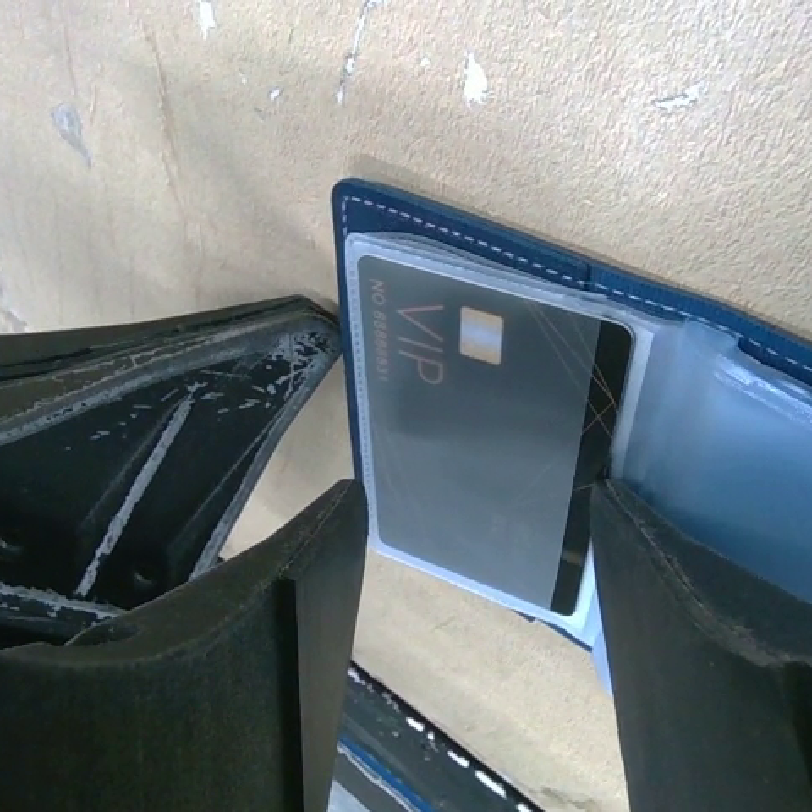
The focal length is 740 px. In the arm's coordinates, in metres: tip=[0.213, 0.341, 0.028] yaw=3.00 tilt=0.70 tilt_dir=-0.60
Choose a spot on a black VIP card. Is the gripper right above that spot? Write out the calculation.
Black VIP card: pixel (494, 371)
Going straight down, the gripper lands at: (497, 475)
Gap right in the image ≈ 0.000 m
Gap up in the image ≈ 0.026 m
Image right, in the arm's axes = (cos(yaw), sin(yaw)) = (cos(3.00), sin(3.00)) = (-0.990, 0.141)
Image up, in the arm's axes = (-sin(yaw), cos(yaw)) = (-0.141, -0.990)
Move = gap right * image right + gap up * image up = 0.000 * (-0.990, 0.141) + 0.026 * (-0.141, -0.990) = (-0.004, -0.026) m
New position = tip + move = (0.213, 0.341) + (-0.004, -0.026) = (0.209, 0.315) m
Distance to move = sqrt((-0.004)^2 + (-0.026)^2) = 0.026 m
Lined up (within 0.02 m)? 0.026 >= 0.02, so no
